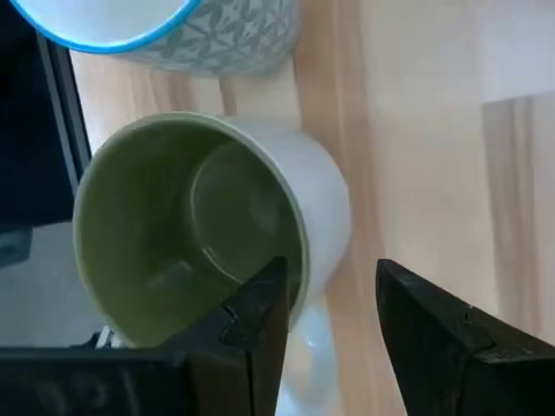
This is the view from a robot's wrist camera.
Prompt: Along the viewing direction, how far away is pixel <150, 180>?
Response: 16.5cm.

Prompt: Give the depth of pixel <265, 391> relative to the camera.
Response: 7.3cm.

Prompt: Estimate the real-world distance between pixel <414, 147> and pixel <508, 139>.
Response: 4.2cm.

